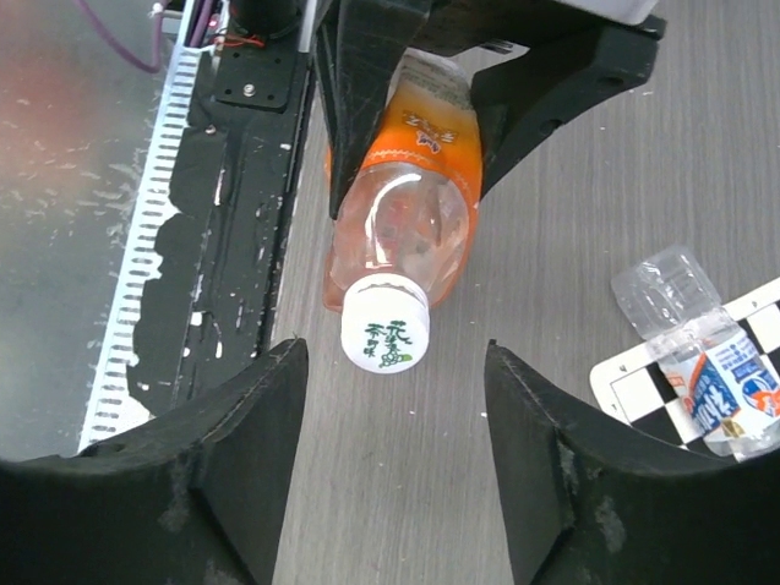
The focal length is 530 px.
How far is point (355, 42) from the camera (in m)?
0.157
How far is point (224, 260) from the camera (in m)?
0.468
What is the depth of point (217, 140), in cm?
49.0
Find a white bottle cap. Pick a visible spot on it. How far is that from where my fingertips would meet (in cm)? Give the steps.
Where the fingertips would meet: at (392, 355), depth ≈ 14.9 cm
White bottle cap: at (383, 337), depth ≈ 17.5 cm
Ahead = object depth − fingertip depth = 17.5 − 14.9 = 2.6 cm
Right of the fingertips ≈ -0.3 cm
Down from the fingertips ≈ -0.3 cm
Distance = √(ahead² + right² + down²) = √(2.6² + (-0.3)² + (-0.3)²) = 2.6 cm
